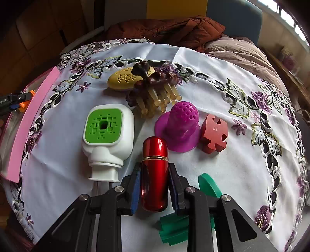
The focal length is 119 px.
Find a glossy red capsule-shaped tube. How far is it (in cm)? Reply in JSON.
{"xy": [155, 170], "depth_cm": 10.3}
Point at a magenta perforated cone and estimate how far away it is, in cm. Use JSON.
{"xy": [180, 127], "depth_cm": 11.4}
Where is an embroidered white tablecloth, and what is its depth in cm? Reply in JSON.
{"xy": [242, 158], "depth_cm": 12.6}
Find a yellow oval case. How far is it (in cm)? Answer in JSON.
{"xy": [123, 79], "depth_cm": 15.1}
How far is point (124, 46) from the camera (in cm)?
25.2
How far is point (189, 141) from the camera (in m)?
0.137
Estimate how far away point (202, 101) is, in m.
0.165
